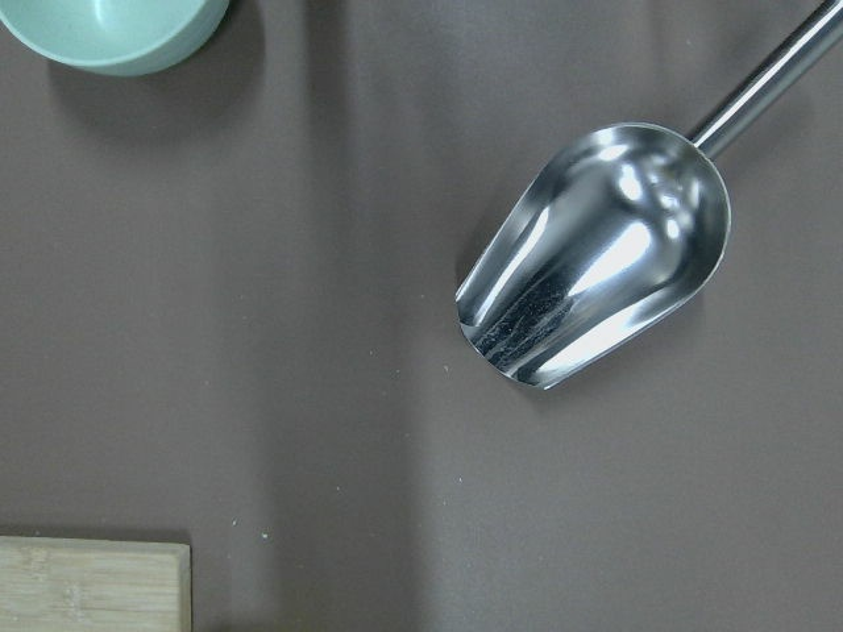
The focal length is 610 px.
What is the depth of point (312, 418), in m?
0.350
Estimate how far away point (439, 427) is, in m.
0.344
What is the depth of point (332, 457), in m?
0.349
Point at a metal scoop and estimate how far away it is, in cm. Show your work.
Location: (615, 236)
Edge pixels: (626, 124), (716, 268)
Size in the image = √((716 - 626)² + (268 - 124)²) = 170 px
Real size ≈ 8.3 cm
Depth = focal length · real size / size in the image = 610 · 8.3 / 170 = 29.8 cm
